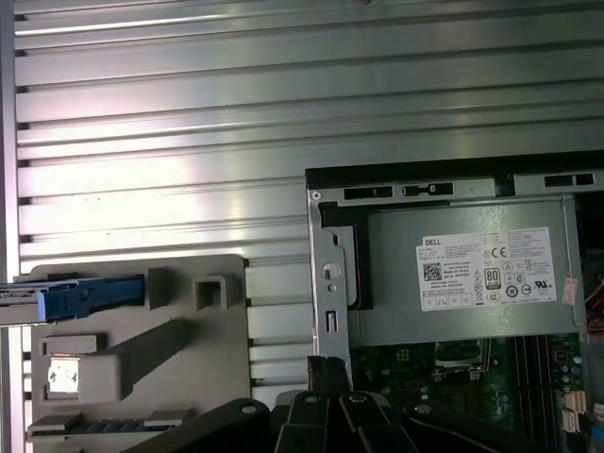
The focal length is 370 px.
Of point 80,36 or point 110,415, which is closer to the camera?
point 110,415

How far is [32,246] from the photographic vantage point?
0.382 metres

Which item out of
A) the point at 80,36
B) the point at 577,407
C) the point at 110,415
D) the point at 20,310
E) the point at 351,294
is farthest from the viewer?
the point at 80,36

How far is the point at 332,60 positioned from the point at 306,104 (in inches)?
2.10

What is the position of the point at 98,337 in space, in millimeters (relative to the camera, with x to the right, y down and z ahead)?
(-198, 103, 361)

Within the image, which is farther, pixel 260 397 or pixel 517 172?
pixel 260 397

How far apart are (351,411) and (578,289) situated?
18.0 cm

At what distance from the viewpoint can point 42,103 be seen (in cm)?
39.0

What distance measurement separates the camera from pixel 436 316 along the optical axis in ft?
0.698

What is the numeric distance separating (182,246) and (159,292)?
51 mm

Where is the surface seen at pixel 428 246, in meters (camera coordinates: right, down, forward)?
(0.073, 0.009, 0.214)

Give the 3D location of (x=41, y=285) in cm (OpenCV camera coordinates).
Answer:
(-16.3, 3.4, 23.1)

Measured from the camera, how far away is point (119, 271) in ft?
1.231

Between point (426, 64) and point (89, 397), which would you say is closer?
point (89, 397)

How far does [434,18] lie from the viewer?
15.07 inches

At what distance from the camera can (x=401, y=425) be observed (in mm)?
103

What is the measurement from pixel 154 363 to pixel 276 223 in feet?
0.548

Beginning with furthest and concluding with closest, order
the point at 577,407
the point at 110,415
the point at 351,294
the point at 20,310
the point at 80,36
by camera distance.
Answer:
the point at 80,36, the point at 110,415, the point at 577,407, the point at 20,310, the point at 351,294

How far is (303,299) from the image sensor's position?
37.2 cm

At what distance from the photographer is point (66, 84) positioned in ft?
1.281

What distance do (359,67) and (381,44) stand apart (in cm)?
3.4

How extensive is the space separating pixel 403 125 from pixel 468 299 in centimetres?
22.2

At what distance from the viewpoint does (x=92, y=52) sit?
15.41 inches
